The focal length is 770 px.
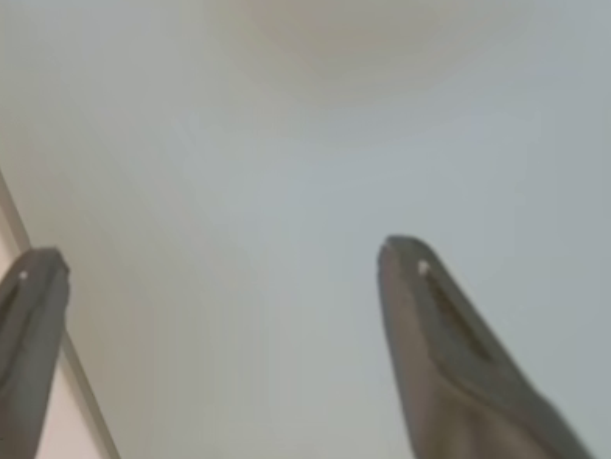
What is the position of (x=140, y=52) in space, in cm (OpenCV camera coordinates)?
(-6.8, -7.3, 30.6)

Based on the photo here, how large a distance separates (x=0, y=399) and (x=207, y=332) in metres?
0.33

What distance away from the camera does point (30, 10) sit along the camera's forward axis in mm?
290

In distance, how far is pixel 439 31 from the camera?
316mm

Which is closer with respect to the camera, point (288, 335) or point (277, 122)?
point (277, 122)

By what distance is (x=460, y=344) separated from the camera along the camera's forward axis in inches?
3.48

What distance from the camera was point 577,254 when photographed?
0.40 meters

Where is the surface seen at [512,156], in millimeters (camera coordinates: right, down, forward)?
(95, -34, 357)

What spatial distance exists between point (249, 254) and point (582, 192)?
16.2cm

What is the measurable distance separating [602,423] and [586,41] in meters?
0.25

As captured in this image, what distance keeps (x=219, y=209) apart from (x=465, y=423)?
28.2cm

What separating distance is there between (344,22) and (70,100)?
0.12 metres

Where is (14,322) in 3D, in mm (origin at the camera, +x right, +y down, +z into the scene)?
(-34, 11, 87)

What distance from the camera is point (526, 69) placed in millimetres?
331

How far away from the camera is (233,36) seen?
12.05 inches

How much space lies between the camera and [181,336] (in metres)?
0.40

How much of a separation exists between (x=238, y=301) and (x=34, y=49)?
0.16 meters

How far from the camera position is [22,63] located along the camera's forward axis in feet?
0.99

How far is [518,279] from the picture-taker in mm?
402
